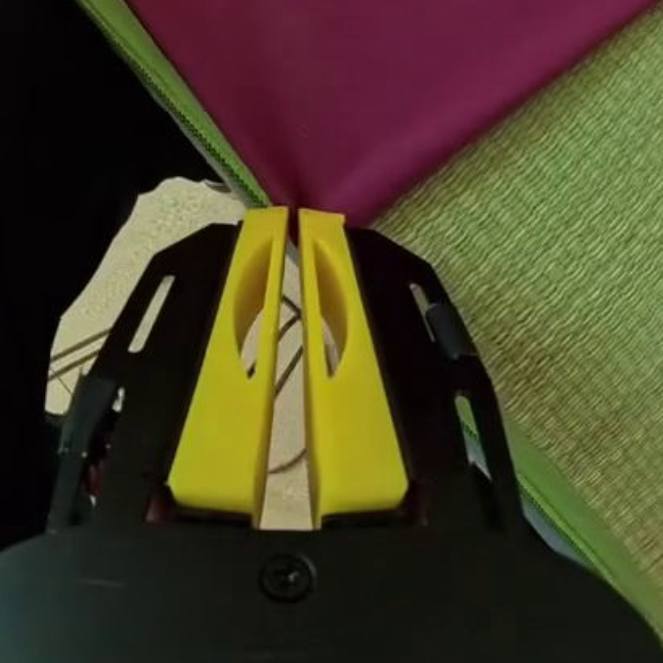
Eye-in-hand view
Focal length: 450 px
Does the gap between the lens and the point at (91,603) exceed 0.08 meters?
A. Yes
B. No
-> B. No
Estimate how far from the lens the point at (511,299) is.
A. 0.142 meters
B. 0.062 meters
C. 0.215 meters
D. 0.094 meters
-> C. 0.215 meters
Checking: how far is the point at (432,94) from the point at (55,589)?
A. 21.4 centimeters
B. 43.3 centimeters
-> A. 21.4 centimeters
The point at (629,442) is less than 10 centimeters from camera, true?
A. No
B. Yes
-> A. No
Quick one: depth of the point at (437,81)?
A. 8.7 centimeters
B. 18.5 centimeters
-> B. 18.5 centimeters
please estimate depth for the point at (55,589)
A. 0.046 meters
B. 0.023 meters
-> A. 0.046 meters
